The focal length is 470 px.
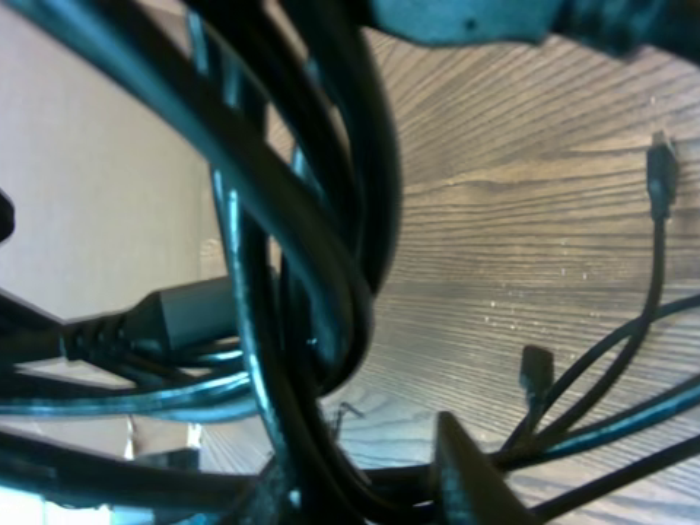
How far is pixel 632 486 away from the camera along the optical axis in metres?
0.210

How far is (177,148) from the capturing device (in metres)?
0.895

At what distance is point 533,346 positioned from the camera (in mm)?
258

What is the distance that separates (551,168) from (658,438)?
0.468ft

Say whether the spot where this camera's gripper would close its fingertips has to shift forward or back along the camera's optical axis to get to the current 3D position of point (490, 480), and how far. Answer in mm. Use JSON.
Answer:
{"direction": "back", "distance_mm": 31}

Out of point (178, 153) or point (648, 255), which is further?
point (178, 153)

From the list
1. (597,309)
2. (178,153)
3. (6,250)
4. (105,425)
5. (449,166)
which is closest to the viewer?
(597,309)

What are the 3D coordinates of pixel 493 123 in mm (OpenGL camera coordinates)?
(90, 87, -287)

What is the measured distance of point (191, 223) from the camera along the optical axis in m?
0.903

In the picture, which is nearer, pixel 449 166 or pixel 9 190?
pixel 449 166

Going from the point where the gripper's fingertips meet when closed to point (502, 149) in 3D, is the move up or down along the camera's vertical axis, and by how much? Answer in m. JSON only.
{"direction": "up", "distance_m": 0.103}

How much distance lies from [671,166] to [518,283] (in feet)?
0.332

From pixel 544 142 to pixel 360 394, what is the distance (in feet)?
0.861

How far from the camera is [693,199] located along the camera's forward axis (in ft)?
0.621

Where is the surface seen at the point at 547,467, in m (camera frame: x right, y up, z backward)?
(0.109, -0.113, -0.251)

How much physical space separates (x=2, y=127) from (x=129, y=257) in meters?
0.262

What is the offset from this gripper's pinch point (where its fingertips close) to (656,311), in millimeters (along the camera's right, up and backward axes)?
(131, 12, -107)

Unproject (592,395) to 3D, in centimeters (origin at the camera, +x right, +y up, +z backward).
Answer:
(12.0, -6.6, -22.3)

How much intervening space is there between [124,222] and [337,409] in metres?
0.582

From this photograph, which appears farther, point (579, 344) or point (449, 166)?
point (449, 166)

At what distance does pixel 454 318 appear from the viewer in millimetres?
315

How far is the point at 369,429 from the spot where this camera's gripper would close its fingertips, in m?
0.328

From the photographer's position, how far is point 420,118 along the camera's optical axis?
0.349 m

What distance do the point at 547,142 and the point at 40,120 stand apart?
0.819 meters

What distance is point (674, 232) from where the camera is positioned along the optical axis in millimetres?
195

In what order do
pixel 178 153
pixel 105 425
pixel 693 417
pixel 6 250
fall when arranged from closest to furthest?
pixel 693 417
pixel 6 250
pixel 105 425
pixel 178 153

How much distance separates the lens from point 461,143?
12.26 inches
